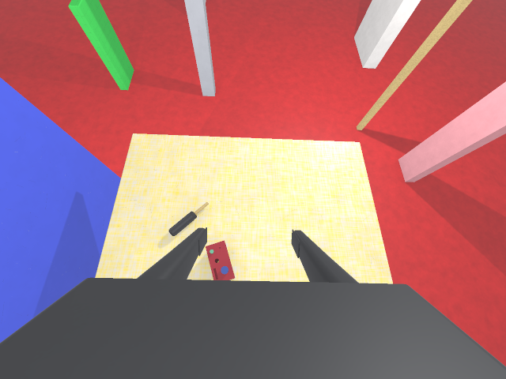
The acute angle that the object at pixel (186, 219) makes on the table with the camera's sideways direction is 44°.
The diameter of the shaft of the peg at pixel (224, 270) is 1.6 cm.
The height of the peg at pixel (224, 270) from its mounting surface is 1.0 cm.
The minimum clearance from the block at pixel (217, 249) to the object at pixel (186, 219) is 8.3 cm.
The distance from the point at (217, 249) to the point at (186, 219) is 12.5 cm.
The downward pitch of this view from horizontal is 67°.
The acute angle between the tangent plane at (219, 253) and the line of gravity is 89°.
